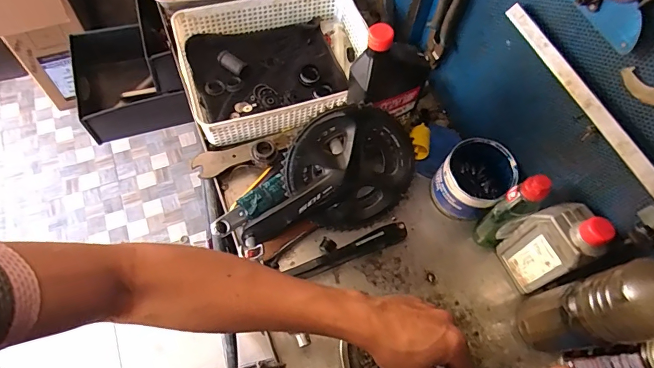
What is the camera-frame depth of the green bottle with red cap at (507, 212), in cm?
57.7
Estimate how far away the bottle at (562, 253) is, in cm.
54.0
